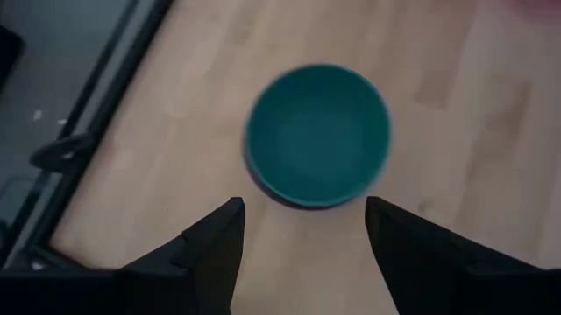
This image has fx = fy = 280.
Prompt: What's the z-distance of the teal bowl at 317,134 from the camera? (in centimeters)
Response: ~33.0 centimeters

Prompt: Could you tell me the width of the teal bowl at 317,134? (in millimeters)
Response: ~151 millimeters

